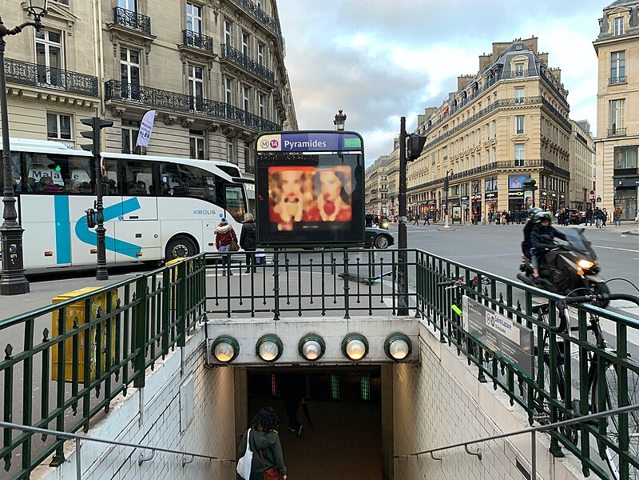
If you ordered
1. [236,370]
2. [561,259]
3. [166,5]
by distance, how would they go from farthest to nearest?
[166,5] → [236,370] → [561,259]

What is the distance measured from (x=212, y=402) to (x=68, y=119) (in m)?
21.0

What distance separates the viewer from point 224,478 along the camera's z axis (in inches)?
327

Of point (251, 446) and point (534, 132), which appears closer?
point (251, 446)

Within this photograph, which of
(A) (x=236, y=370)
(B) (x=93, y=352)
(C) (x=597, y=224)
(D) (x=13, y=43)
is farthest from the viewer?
(C) (x=597, y=224)

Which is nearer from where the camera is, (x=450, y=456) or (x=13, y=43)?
(x=450, y=456)

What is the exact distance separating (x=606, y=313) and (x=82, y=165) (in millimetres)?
14034

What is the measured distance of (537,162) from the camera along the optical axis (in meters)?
55.6

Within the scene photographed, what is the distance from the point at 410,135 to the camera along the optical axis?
26.8 feet

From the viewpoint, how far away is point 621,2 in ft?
134

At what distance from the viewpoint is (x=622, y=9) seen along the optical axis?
40062 millimetres

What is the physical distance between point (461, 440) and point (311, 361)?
254 centimetres

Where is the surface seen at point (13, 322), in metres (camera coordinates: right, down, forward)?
(-1.70, 0.45, 2.46)

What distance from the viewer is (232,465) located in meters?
9.08

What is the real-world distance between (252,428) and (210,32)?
27.9 meters

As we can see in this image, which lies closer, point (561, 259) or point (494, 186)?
point (561, 259)

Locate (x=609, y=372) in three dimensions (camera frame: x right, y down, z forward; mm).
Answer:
(1777, 811, 2717)

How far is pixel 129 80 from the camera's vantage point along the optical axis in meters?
25.0

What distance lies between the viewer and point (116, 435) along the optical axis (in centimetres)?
362

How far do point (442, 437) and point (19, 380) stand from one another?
4.86 m

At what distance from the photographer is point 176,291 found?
17.6ft

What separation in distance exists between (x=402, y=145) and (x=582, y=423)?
637 cm

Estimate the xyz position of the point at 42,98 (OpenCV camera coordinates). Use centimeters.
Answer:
(-1339, -686, 2141)
